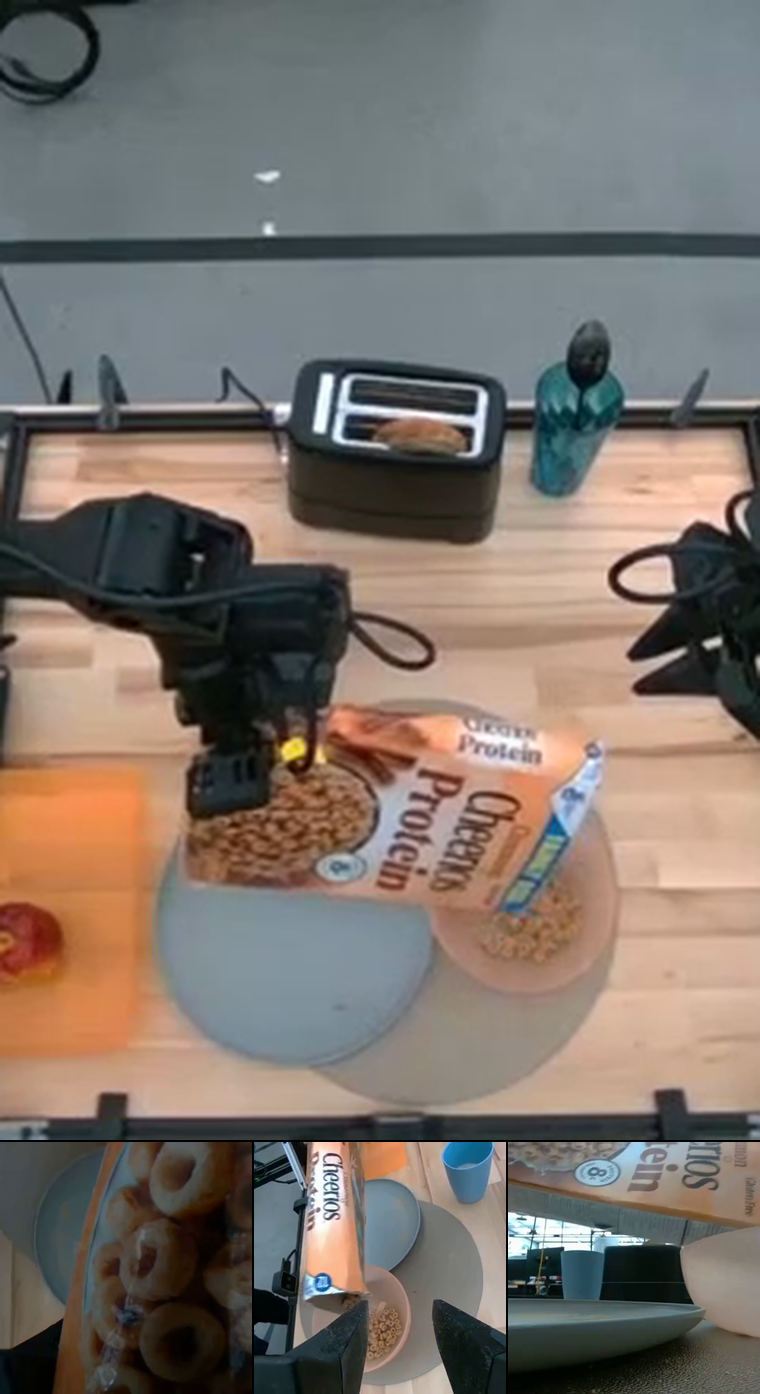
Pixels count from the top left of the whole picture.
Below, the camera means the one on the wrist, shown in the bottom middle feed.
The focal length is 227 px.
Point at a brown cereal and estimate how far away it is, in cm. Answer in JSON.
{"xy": [383, 1327], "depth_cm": 38.7}
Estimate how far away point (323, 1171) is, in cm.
17.5
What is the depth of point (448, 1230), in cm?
43.5
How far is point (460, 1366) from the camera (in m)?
0.08
